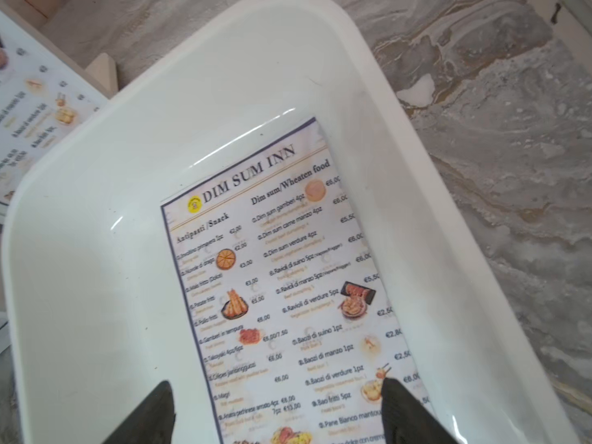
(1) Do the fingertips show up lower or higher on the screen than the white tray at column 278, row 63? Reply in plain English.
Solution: In the photo, the fingertips appear lower than the white tray at column 278, row 63.
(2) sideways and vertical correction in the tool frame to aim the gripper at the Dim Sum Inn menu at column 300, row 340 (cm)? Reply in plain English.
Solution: To center the Dim Sum Inn menu at column 300, row 340 on the tool axis, the gripper moves 1.2 centimetres right and 4.8 centimetres down.
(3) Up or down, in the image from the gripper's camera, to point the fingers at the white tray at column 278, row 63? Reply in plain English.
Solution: In image space, the end effector points at the white tray at column 278, row 63 after moving up.
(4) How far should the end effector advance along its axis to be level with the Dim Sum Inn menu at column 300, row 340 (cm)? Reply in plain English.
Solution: In the gripper's forward direction, the gap from the tips to the Dim Sum Inn menu at column 300, row 340 measures 7.3 centimetres.
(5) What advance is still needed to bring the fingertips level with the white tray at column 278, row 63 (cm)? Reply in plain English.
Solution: Ignoring sideways offset, the white tray at column 278, row 63 is ahead of the fingertips along the tool axis by 11.8 centimetres.
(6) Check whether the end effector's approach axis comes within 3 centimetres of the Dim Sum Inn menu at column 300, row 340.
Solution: no
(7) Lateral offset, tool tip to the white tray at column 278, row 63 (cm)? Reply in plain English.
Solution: Relative to the jaws, the side-to-side position of the white tray at column 278, row 63 is 0.3 centimetres left.
